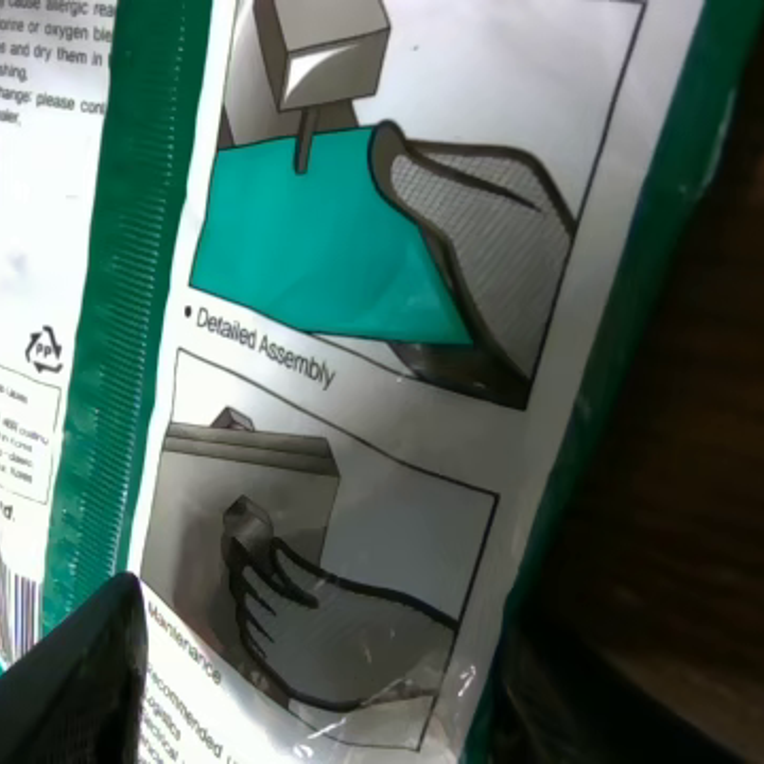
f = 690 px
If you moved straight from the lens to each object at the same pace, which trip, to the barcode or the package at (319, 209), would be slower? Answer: the barcode
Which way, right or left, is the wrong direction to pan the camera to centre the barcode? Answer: right
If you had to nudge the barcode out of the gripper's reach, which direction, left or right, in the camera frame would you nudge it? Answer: left
